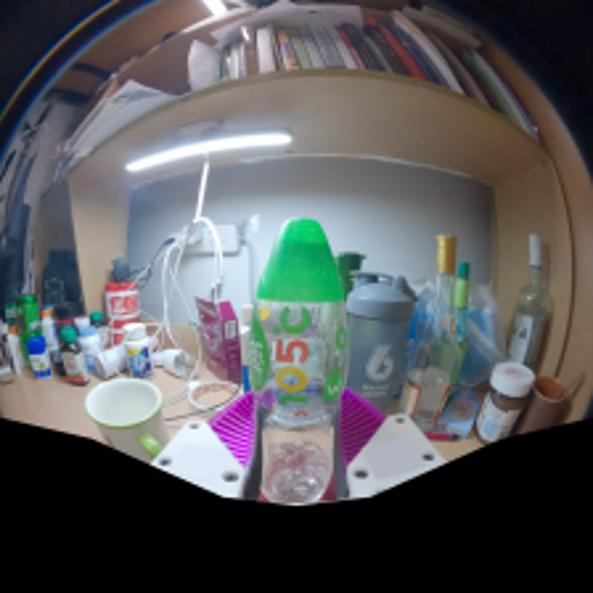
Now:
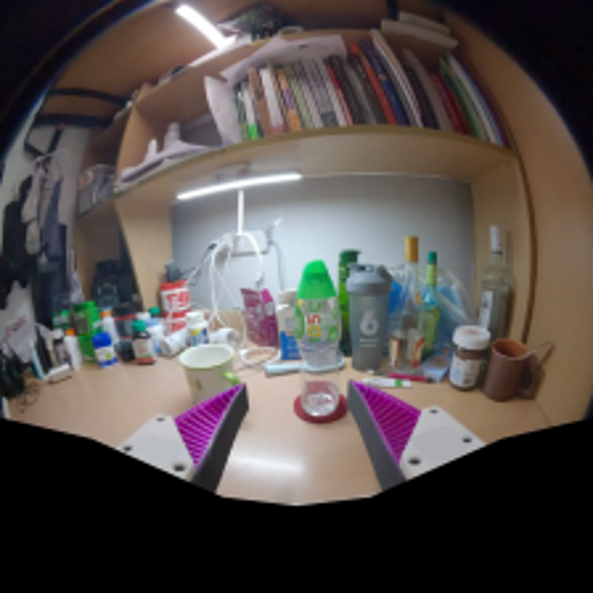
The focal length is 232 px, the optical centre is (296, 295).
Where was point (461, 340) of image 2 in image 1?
[502, 383]
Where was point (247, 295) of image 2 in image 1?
[203, 307]
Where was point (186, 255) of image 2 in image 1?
[142, 252]
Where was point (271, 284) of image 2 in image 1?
[237, 297]
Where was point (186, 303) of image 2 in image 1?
[133, 310]
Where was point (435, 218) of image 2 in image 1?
[448, 227]
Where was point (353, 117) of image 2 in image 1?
[370, 74]
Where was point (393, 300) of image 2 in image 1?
[413, 328]
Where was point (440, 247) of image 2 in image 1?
hidden
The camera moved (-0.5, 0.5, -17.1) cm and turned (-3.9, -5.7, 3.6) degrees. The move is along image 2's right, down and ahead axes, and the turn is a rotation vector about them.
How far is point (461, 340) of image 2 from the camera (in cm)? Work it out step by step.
Same point in image 1: (502, 383)
Lens distortion: too large to triangulate
Depth ≈ 33.0 cm
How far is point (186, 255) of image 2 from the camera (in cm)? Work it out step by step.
Same point in image 1: (142, 252)
Lens distortion: too large to triangulate
Depth ≈ 85.2 cm
